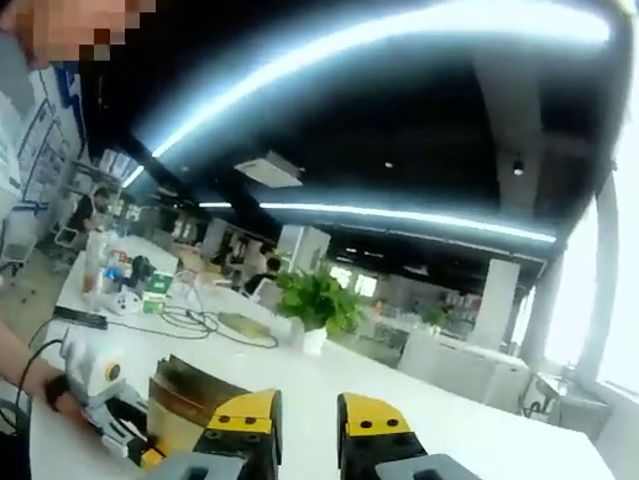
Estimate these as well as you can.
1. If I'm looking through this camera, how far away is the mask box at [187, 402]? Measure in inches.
6.8 inches
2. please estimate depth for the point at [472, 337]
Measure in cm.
429.5 centimetres
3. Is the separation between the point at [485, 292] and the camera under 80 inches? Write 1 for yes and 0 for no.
0
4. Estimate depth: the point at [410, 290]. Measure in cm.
517.5 centimetres
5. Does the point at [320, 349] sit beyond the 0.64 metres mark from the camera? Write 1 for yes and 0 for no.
1
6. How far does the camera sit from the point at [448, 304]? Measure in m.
4.942 metres
